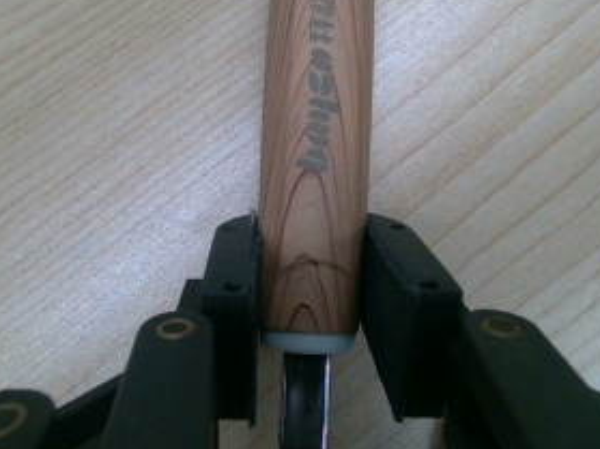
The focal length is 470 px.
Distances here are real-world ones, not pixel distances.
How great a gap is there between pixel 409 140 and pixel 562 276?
1.92 inches

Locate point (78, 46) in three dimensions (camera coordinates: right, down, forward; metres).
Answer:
(-0.056, -0.045, 0.113)

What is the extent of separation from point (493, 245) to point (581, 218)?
0.073 ft

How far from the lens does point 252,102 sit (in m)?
0.12

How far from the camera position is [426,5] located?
0.387 feet

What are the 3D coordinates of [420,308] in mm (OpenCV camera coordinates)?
(18, 13, 73)

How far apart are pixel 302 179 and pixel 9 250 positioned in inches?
3.04

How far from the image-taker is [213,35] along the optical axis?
0.12 meters

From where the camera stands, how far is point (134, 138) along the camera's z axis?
11.3 cm

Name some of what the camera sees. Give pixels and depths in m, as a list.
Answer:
- wooden utensil handle (315, 153): 0.088 m

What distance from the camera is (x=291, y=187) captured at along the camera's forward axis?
0.288ft

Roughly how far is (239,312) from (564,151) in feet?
0.30

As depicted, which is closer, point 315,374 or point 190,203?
point 315,374

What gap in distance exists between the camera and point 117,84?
0.11 metres

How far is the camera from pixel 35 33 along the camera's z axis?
112mm

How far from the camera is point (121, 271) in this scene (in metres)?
0.11

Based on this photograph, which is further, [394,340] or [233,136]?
[233,136]
